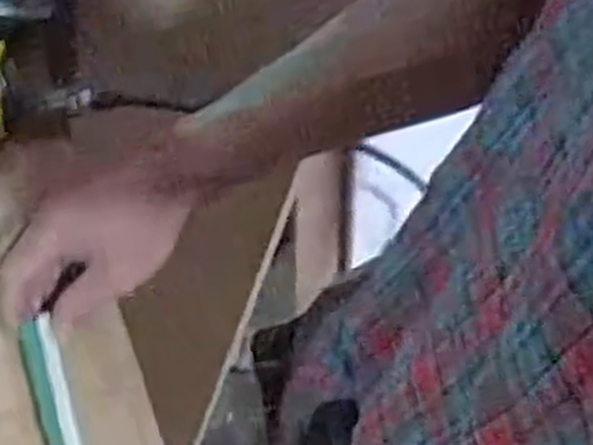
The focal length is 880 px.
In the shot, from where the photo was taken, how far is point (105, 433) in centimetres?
53.6

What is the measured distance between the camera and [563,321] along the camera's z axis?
0.912 feet

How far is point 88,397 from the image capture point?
0.54 meters

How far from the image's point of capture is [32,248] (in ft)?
1.67

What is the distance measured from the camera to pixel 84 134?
0.60 meters

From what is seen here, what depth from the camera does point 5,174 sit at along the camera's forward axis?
1.956 ft

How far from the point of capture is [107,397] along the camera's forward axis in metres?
0.54
